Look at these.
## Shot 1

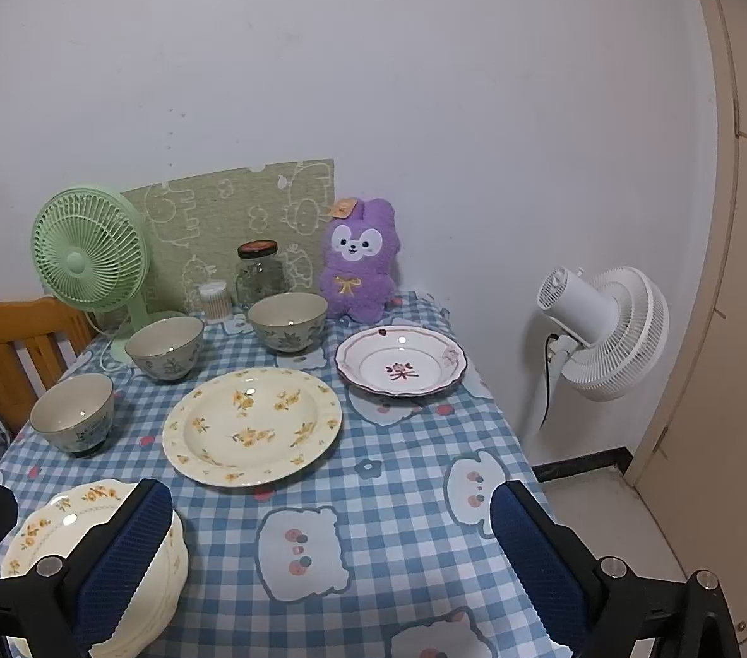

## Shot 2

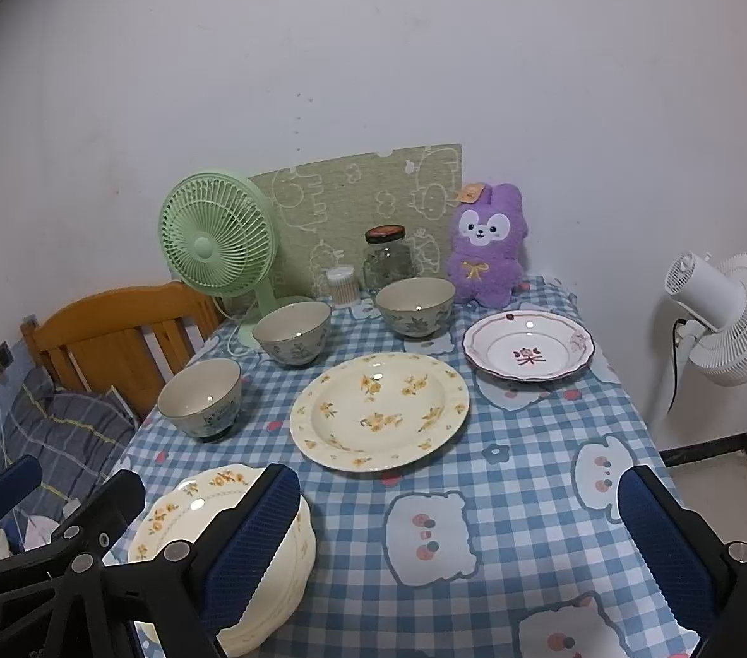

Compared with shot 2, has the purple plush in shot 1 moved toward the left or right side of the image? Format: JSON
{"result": "left"}
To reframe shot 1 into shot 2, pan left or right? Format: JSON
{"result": "left"}
